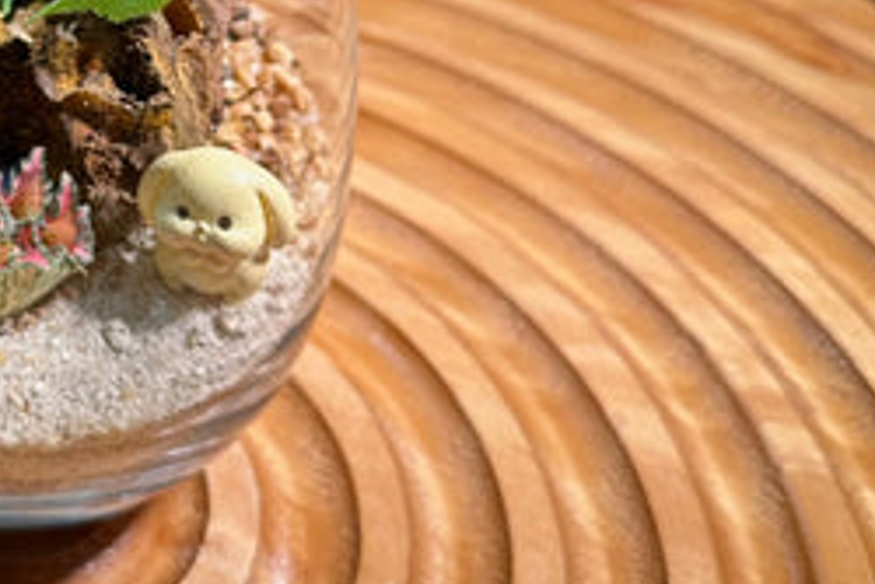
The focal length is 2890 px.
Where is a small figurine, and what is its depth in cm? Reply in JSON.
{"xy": [215, 218], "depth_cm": 37.1}
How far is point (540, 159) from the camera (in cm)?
47.9
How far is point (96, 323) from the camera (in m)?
0.377
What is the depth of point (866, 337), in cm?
43.7
